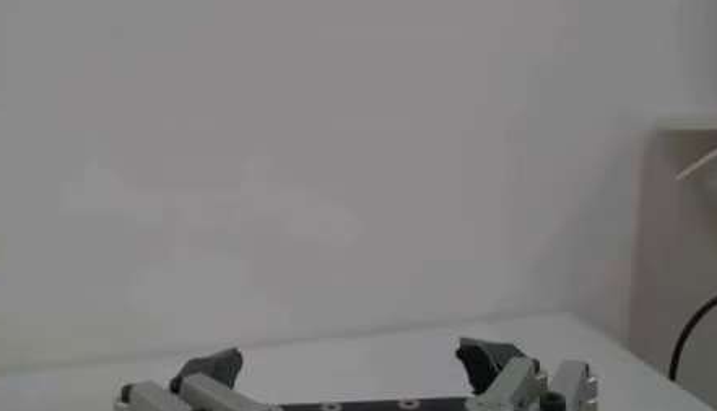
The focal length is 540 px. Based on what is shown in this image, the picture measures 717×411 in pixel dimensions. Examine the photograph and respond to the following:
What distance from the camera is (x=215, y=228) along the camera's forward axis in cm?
60.7

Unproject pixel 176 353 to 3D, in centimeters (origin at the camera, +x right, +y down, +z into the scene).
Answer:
(-22.0, 17.9, 62.6)

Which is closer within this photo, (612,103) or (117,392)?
(117,392)

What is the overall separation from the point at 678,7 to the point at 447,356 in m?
0.458

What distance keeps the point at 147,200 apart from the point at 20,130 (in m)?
0.157

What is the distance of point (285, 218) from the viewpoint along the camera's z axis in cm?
61.4

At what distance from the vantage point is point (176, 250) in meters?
0.607

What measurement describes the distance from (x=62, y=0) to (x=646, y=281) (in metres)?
0.737

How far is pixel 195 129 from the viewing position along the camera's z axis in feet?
1.931

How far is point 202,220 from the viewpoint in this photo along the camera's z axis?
60.5cm

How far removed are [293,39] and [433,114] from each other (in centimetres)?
17.4

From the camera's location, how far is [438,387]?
492 mm

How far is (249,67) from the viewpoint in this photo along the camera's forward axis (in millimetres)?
584

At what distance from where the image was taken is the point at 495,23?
23.73 inches

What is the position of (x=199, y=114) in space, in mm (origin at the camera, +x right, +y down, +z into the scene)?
(-176, -100, 586)

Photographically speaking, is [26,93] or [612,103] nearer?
[26,93]

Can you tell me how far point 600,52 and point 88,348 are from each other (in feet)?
2.241

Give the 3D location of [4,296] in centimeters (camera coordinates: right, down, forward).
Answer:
(-41.6, 10.6, 59.4)

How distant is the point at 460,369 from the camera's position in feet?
1.719

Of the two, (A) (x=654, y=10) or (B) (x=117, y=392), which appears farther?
(A) (x=654, y=10)

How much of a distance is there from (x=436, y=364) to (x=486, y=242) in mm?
169
